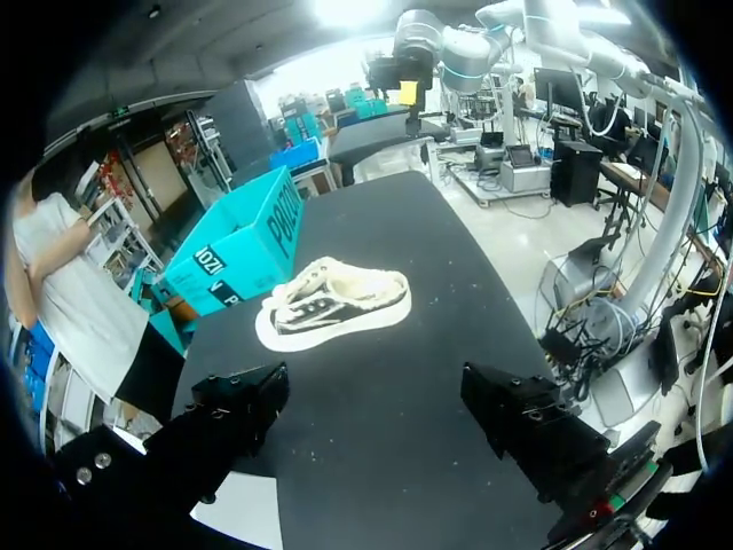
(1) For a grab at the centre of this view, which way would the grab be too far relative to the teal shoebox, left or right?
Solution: right
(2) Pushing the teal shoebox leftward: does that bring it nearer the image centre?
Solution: no
